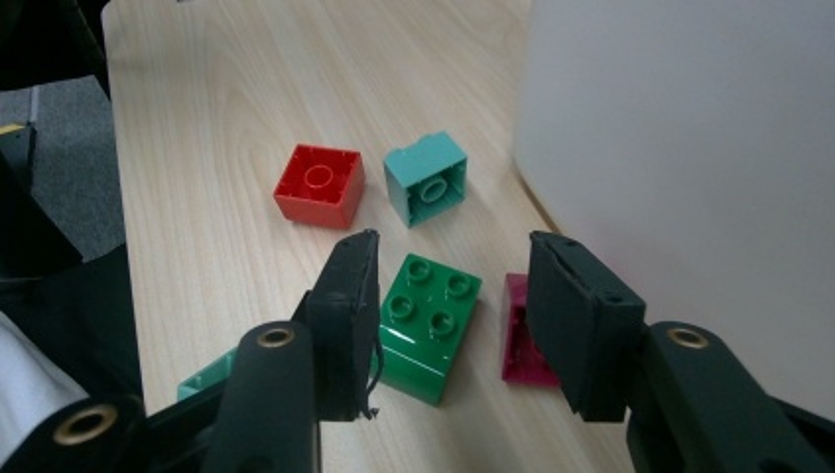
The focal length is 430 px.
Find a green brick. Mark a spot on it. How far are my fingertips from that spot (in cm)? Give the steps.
Where the fingertips would meet: at (450, 261), depth ≈ 11.2 cm
Green brick: at (428, 326), depth ≈ 15.5 cm
Forward = object depth − fingertip depth = 15.5 − 11.2 = 4.3 cm
Right of the fingertips ≈ -0.5 cm
Down from the fingertips ≈ 2.6 cm
Straight-line distance = √(forward² + right² + down²) = √(4.3² + (-0.5)² + 2.6²) = 5.0 cm
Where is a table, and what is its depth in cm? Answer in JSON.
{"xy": [215, 119], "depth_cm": 24.6}
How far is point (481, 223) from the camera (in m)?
0.200
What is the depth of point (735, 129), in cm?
8.8
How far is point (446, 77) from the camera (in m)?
0.255
